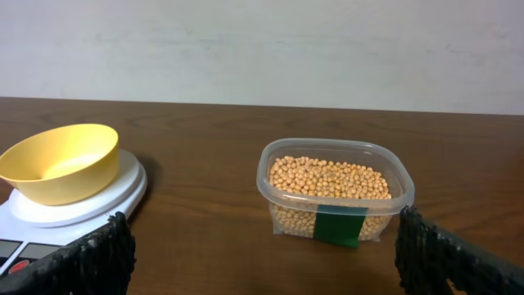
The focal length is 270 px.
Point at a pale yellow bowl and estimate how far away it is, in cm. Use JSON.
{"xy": [59, 166], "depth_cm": 33.5}
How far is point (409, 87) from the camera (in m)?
0.557
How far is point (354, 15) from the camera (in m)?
0.497
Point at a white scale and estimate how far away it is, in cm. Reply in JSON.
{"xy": [41, 228], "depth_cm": 28.1}
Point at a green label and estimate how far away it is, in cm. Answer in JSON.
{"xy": [337, 225], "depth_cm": 26.9}
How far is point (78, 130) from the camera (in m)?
0.348
